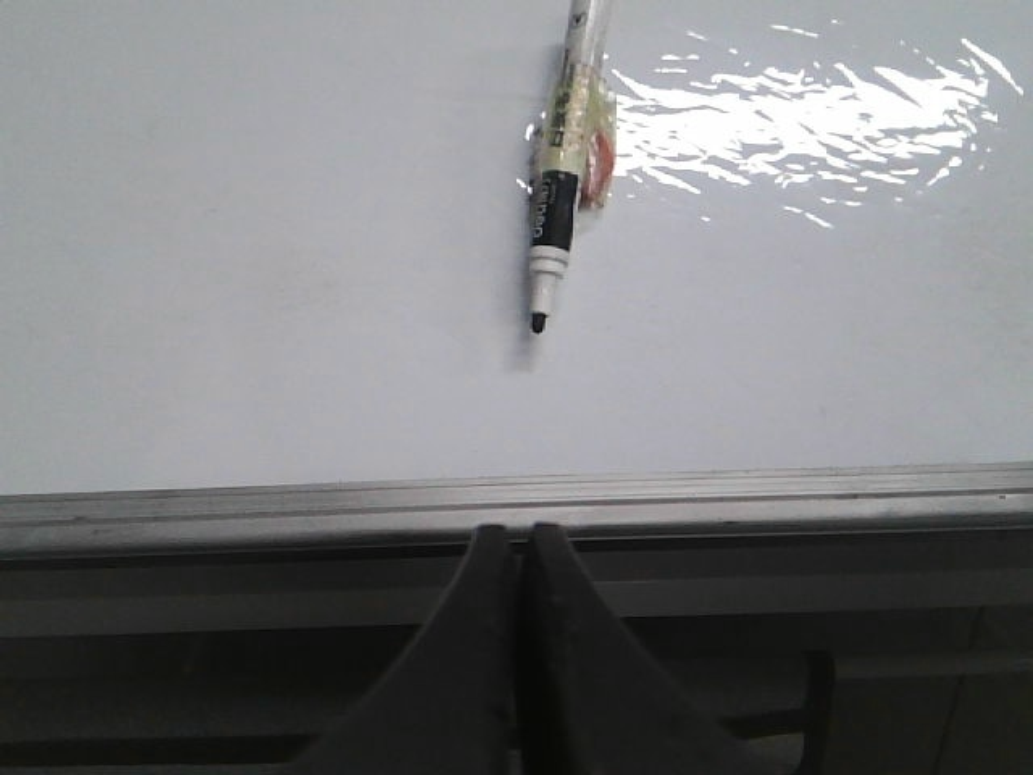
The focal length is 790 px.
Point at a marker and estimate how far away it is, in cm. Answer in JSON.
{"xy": [568, 128], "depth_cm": 28.3}
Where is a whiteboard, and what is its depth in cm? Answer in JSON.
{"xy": [263, 197], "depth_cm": 30.1}
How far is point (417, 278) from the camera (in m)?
0.29
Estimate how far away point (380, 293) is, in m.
0.29
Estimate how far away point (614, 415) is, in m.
0.28
